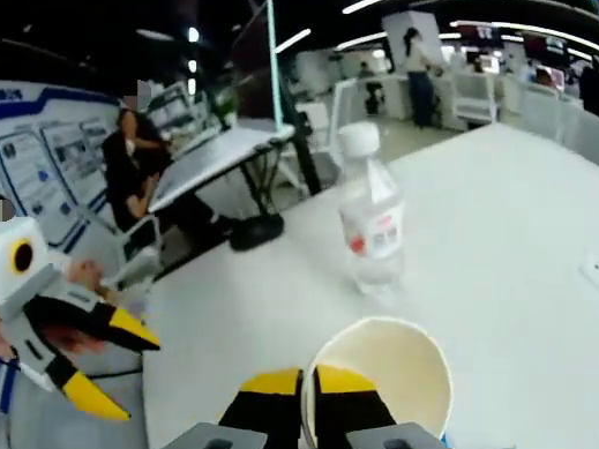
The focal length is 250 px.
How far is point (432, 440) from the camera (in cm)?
4.4
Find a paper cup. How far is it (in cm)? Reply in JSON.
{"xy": [389, 350], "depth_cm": 10.7}
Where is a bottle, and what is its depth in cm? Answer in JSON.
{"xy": [372, 202], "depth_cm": 18.2}
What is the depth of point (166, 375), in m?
0.25
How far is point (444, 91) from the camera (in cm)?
214.2
